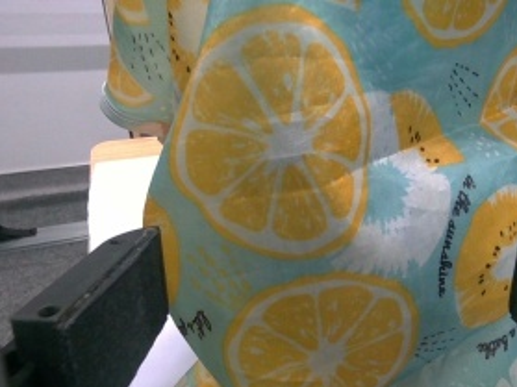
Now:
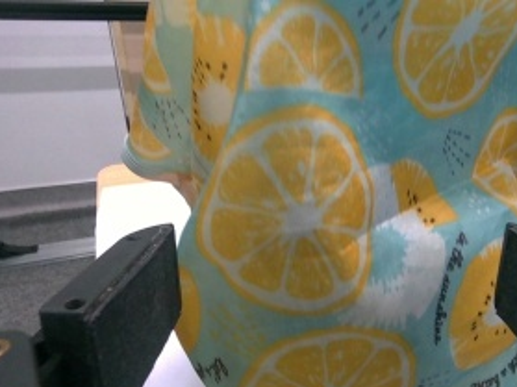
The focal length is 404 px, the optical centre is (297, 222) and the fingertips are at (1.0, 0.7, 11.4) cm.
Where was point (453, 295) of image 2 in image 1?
[458, 243]
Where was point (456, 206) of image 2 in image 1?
[463, 148]
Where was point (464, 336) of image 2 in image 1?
[470, 289]
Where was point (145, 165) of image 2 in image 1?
[125, 114]
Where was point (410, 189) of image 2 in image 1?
[412, 126]
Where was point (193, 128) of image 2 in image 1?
[173, 63]
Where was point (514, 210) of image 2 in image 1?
out of view
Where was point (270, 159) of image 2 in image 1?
[251, 69]
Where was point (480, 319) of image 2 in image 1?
[488, 272]
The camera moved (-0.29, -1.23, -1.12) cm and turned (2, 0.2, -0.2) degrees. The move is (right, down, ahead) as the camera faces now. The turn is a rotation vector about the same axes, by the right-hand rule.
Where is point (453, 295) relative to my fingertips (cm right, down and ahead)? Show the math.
Match in image 1: (458, 243)
Lens distortion: small
Without the rotation = (458, 243) rotated by (-2, -0.2, 0.2) degrees = (457, 258)
Shift in y = 258 - 295 = -37 px
Pixels from centre = 258 - 222 = 36 px
Depth = (focal length * move down - pixels from centre * move ahead) / shift = (404 * (-1.23) - 36 * (-1.12)) / (-37) = (-496.92 - (-40.32)) / (-37) = -456.6 / (-37) = 12.3 cm
Right of the camera = (x - centre x) * depth / focal length = (453 - 297) * 12.3 / 404 = 4.7 cm
Down from the camera = (y - centre y) * depth / focal length = (295 - 222) * 12.3 / 404 = 2.2 cm
From the fingertips = (right, down, depth) - fingertips = (4.7, 2.2, 12.3) - (1.0, 0.7, 11.4) = (3.7, 1.5, 0.9) cm
Between the fingers? maybe
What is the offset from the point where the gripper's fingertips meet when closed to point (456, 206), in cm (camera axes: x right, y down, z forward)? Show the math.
Match in image 1: (463, 148)
Lens distortion: small
Without the rotation = (463, 148) rotated by (-2, -0.2, 0.2) degrees = (461, 163)
Shift in y = 163 - 206 = -43 px
Pixels from centre = 163 - 222 = -59 px
Depth = (focal length * move down - pixels from centre * move ahead) / shift = (404 * (-1.23) - (-59) * (-1.12)) / (-43) = (-496.92 - 66.08) / (-43) = -563 / (-43) = 13.1 cm
Right of the camera = (x - centre x) * depth / focal length = (456 - 297) * 13.1 / 404 = 5.2 cm
Down from the camera = (y - centre y) * depth / focal length = (206 - 222) * 13.1 / 404 = -0.5 cm
From the fingertips = (right, down, depth) - fingertips = (5.2, -0.5, 13.1) - (1.0, 0.7, 11.4) = (4.2, -1.2, 1.7) cm
Between the fingers? no
